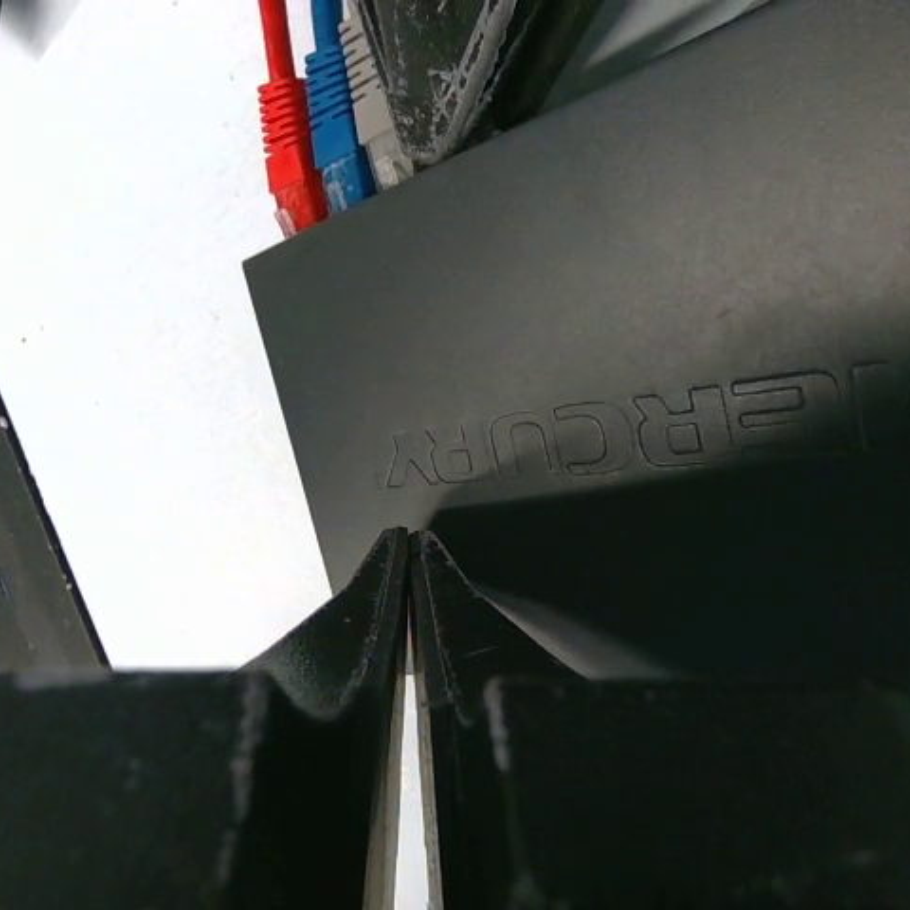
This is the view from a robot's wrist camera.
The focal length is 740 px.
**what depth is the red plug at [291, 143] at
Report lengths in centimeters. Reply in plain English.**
The depth of the red plug at [291, 143] is 16.0 centimeters.

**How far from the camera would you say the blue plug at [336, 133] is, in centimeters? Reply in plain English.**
The camera sees the blue plug at [336, 133] at a depth of 15.1 centimeters.

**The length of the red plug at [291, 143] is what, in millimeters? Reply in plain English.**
End to end, the red plug at [291, 143] spans about 31 millimeters.

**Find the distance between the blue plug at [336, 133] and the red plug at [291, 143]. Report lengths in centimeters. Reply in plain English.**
Measured in 3D, the distance from the blue plug at [336, 133] to the red plug at [291, 143] is 1.4 centimeters.

